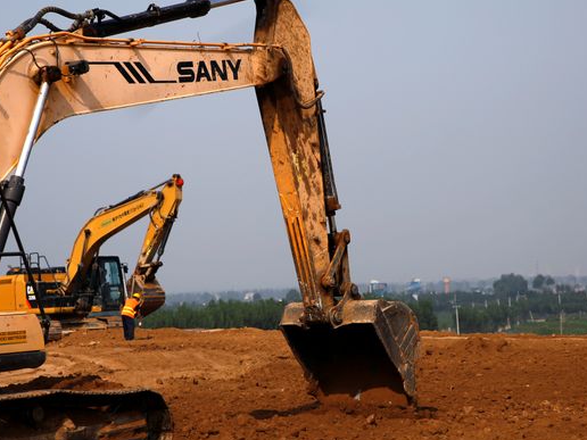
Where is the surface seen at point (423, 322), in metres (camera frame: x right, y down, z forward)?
(6.04, 4.75, 43.09)

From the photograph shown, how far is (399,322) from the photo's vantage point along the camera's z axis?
993cm

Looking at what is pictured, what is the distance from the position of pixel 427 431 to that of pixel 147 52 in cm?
472

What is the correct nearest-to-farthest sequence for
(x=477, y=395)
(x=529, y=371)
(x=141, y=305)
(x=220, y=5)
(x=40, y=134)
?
(x=40, y=134) → (x=220, y=5) → (x=477, y=395) → (x=529, y=371) → (x=141, y=305)

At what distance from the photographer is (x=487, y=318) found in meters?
59.7

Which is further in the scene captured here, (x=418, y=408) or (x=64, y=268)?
(x=64, y=268)

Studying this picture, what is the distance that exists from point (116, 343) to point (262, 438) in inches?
472

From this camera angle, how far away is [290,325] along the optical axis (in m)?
10.2

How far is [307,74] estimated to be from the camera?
10526 millimetres

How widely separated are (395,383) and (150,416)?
9.06 ft

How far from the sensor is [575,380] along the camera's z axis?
1362 centimetres

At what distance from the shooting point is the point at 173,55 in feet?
31.5

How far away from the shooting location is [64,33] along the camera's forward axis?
8532 mm

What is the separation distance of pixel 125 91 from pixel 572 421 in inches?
244

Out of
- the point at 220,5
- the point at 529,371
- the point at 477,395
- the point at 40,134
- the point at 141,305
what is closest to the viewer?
the point at 40,134

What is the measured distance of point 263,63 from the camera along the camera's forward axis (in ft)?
34.0

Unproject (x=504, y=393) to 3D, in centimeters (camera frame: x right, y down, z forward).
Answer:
(284, 234, 1244)

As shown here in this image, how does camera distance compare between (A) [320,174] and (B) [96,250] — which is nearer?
(A) [320,174]

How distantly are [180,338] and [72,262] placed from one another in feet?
10.6

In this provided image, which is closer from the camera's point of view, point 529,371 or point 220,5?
point 220,5

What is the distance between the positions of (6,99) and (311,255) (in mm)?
3576

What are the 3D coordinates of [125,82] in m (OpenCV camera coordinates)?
(-1.61, -1.32, 9.10)

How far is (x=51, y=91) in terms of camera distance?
27.3ft
